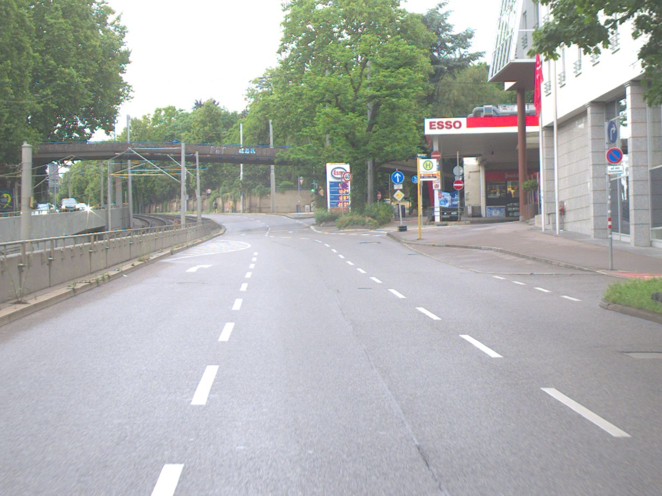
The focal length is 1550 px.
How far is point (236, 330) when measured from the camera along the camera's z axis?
1958 centimetres

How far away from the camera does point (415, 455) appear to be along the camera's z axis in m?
9.69

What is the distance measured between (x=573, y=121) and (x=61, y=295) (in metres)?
43.4

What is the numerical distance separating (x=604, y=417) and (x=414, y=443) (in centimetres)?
194

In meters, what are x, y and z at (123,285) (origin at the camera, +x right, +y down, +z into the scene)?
(-3.99, 0.72, 29.71)

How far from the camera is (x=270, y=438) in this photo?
33.5 feet

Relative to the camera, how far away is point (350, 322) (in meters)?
20.5

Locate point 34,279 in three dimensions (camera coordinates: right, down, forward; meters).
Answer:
(-4.92, 0.53, 25.72)

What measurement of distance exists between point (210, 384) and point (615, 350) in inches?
216

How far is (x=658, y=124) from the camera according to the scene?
164 ft

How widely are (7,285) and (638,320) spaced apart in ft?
30.5

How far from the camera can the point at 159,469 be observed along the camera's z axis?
9.13m

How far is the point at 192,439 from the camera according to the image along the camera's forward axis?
1021 cm

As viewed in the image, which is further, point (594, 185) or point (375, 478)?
point (594, 185)

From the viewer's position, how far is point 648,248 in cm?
4497

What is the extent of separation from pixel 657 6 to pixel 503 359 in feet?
33.6

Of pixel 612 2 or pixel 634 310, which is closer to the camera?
pixel 612 2

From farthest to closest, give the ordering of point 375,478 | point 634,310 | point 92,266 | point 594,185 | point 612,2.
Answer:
point 594,185
point 92,266
point 634,310
point 612,2
point 375,478

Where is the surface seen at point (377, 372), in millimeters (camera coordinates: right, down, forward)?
(444, 1168, 14639)

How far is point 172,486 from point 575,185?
57876 millimetres

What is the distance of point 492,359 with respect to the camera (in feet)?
51.8

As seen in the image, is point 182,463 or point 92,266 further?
point 92,266

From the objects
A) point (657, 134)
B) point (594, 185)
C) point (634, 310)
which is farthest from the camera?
point (594, 185)
